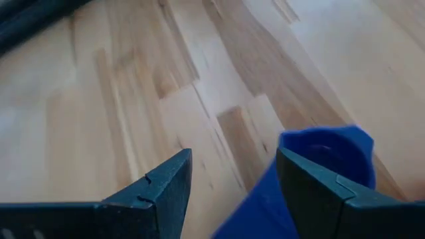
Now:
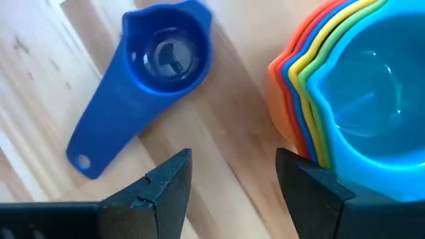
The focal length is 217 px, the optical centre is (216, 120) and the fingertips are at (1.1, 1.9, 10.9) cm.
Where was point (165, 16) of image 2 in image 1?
[322, 138]
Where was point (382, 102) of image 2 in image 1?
out of view
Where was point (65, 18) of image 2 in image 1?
[219, 129]
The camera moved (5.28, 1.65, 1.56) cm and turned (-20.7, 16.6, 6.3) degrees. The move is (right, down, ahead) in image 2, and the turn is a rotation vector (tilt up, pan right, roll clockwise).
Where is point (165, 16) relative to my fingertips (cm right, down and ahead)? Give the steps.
Same point in image 1: (322, 138)
Lens distortion: small
Without the rotation = (322, 138) rotated by (20.7, -16.6, -6.3) degrees = (251, 52)
Shift in x = 251 − 165 = 86 px
Pixels from centre = 251 − 216 = 35 px
Depth = (focal length × move right − pixels from centre × move ahead) ÷ shift = (217 × 5.28 − 35 × 1.56) ÷ 86 = (1145.76 − 54.6) ÷ 86 = 1091.16 ÷ 86 = 12.7 cm
Right of the camera = (x − centre x) × depth ÷ focal length = (165 − 216) × 12.7 ÷ 217 = -3.0 cm
Down from the camera = (y − centre y) × depth ÷ focal length = (16 − 120) × 12.7 ÷ 217 = -6.1 cm
From the fingertips = (right, down, depth) − fingertips = (-3.0, -6.1, 12.7) − (1.1, 1.9, 10.9) = (-4.1, -8.0, 1.8) cm
Is that point where the fingertips would close? no
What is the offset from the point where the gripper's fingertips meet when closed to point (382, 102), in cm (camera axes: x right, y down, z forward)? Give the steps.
Same point in image 1: out of view, so can't triangulate
Depth ≈ 12.1 cm
Right of the camera = (x − centre x) × depth ÷ focal length = (382 − 216) × 12.1 ÷ 217 = 9.3 cm
Down from the camera = (y − centre y) × depth ÷ focal length = (102 − 120) × 12.1 ÷ 217 = -1.0 cm
From the fingertips = (right, down, depth) − fingertips = (9.3, -1.0, 12.1) − (1.1, 1.9, 10.9) = (8.2, -2.9, 1.2) cm
Is that point where the fingertips would close? no
